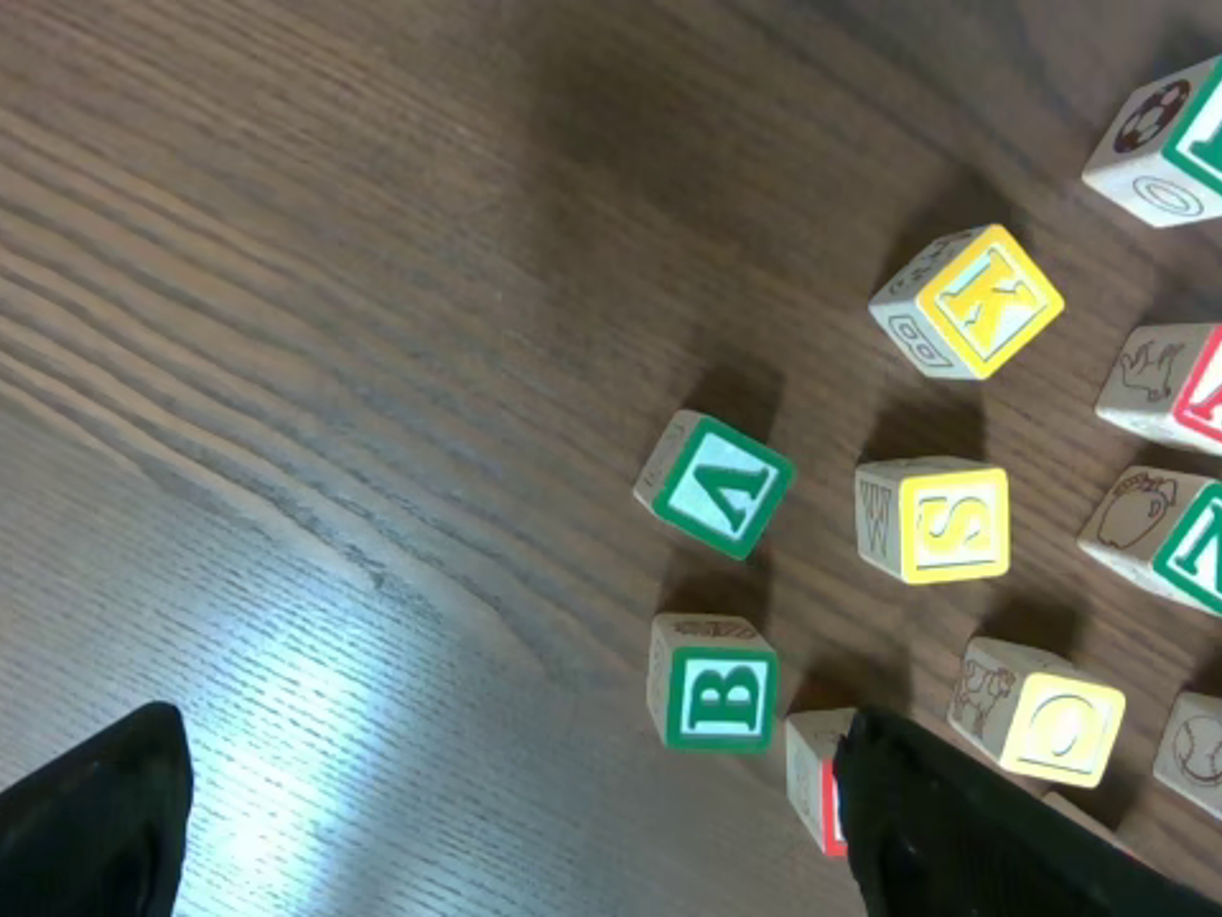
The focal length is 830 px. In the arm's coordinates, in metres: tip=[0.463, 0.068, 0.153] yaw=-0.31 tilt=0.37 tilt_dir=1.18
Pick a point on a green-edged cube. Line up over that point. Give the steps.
Green-edged cube: at (714, 482)
Spot straight below the gripper: (489, 521)
Gap right in the picture ~ 0.060 m
Gap up in the picture ~ 0.016 m
Picture right, in the arm's axes = (cos(yaw), sin(yaw)) = (cos(-0.31), sin(-0.31)) = (0.952, -0.305)
Picture up, in the arm's axes = (-sin(yaw), cos(yaw)) = (0.305, 0.952)
Move = gap right * picture right + gap up * picture up = 0.060 * (0.952, -0.305) + 0.016 * (0.305, 0.952) = (0.062, -0.003) m
New position = tip + move = (0.463, 0.068) + (0.062, -0.003) = (0.525, 0.065) m
Length of the move = sqrt(0.062**2 + (-0.003)**2) = 0.062 m
Lined up before the move (within 0.02 m)? 0.062 >= 0.02, so no
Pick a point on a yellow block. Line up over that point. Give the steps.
Yellow block: at (1070, 711)
Spot straight below the gripper: (489, 521)
Gap right in the picture ~ 0.164 m
Gap up in the picture ~ -0.048 m
Picture right, in the arm's axes = (cos(yaw), sin(yaw)) = (cos(-0.31), sin(-0.31)) = (0.952, -0.305)
Picture up, in the arm's axes = (-sin(yaw), cos(yaw)) = (0.305, 0.952)
Move = gap right * picture right + gap up * picture up = 0.164 * (0.952, -0.305) + (-0.048) * (0.305, 0.952) = (0.141, -0.096) m
New position = tip + move = (0.463, 0.068) + (0.141, -0.096) = (0.604, -0.028) m
Length of the move = sqrt(0.141**2 + (-0.096)**2) = 0.171 m
Lined up before the move (within 0.02 m)? 0.171 >= 0.02, so no
